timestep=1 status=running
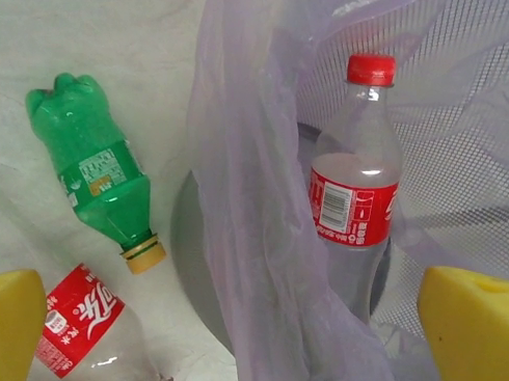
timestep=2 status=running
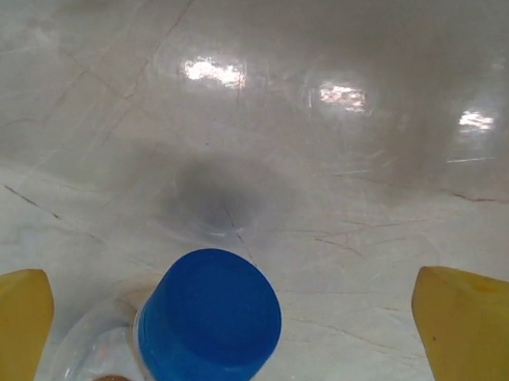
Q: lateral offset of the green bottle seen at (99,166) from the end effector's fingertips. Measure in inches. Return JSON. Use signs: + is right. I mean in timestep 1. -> {"right_in": -3.7}
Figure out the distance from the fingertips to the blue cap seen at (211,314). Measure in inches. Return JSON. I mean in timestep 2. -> {"estimate_in": 0.3}
